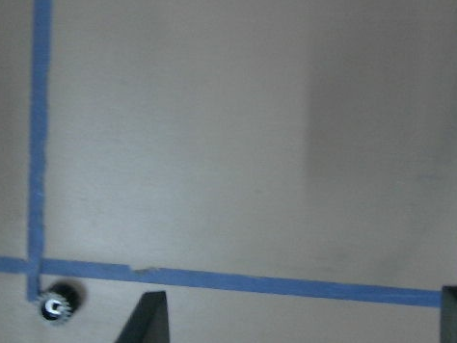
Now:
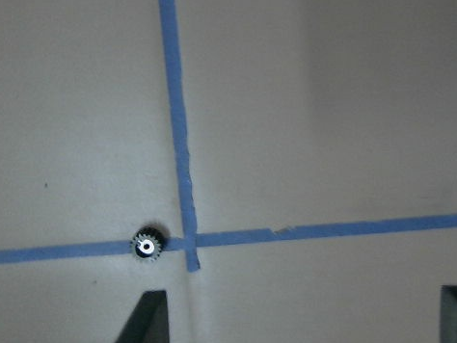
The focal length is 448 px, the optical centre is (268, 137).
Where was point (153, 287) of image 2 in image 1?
out of view
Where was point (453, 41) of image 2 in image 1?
[370, 78]
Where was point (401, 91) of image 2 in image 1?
[302, 126]
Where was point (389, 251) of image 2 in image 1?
[268, 317]
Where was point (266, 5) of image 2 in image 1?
[155, 1]
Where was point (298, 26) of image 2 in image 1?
[189, 31]
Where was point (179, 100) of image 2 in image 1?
[41, 96]
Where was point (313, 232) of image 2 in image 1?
[180, 279]
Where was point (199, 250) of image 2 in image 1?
[41, 277]
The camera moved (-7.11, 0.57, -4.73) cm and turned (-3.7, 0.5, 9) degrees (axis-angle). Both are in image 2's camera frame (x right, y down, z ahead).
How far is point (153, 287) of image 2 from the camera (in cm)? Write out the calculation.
Same point in image 1: out of view, so can't triangulate
Estimated depth ~ 31.3 cm
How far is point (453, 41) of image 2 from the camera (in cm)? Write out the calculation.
Same point in image 1: (370, 78)
Lens distortion: small
Corrected for the turn = (370, 78) rotated by (3.7, -0.5, -9) degrees = (354, 33)
Shift in x = 354 - 453 = -99 px
Pixels from centre = 354 - 268 = 86 px
Depth = (focal length * move right - pixels from centre * move ahead) / shift = (448 * (-7.11) - 86 * (-4.73)) / (-99) = (-3185.28 - (-406.78)) / (-99) = -2778.5 / (-99) = 28.1 cm
